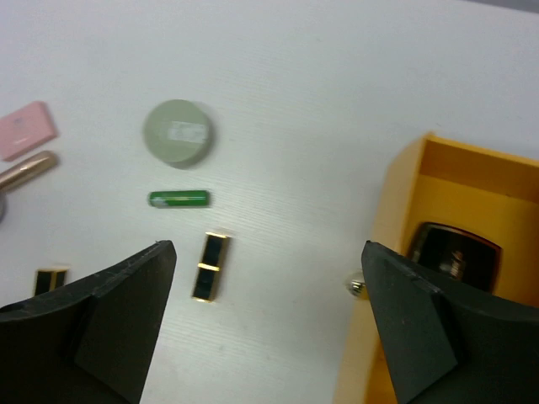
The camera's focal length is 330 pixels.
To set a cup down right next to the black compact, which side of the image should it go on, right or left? right
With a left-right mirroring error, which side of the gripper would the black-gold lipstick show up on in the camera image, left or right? right
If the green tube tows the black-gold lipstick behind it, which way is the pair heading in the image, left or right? right
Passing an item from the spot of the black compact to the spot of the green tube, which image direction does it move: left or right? left
